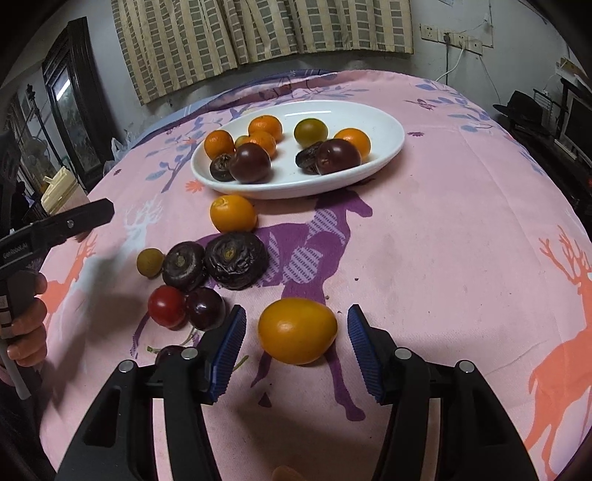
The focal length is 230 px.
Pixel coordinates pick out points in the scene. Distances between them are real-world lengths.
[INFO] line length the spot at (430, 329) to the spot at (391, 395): 0.07 m
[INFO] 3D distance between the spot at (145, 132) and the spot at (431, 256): 0.74 m
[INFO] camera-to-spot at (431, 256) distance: 0.14 m
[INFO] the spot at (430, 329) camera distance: 0.11 m
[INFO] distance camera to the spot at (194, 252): 0.16 m
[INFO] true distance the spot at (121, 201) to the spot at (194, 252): 0.27 m
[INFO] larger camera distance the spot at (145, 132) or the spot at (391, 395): The spot at (145, 132)
